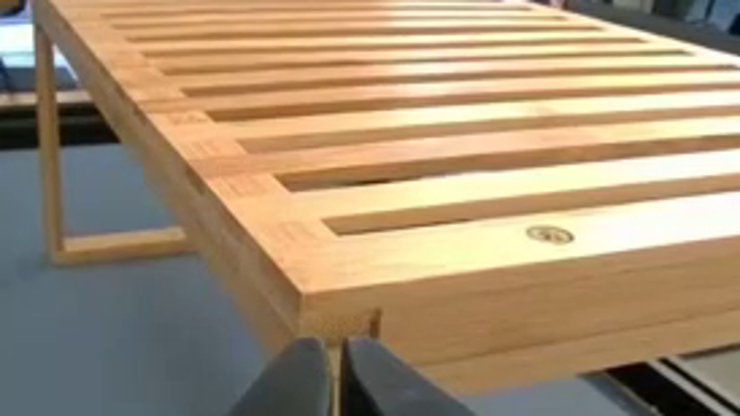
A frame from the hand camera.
**Question:** how much farther is point column 708, row 106 compared to point column 519, row 255
Report lengths in millimetres.
**Answer:** 107

**Question:** how much farther is point column 90, row 401 compared to point column 555, row 236
Report lengths in millimetres.
**Answer:** 230

**Question:** how much farther is point column 560, row 390 compared to point column 476, row 174
Report lengths in millimetres.
**Answer:** 261

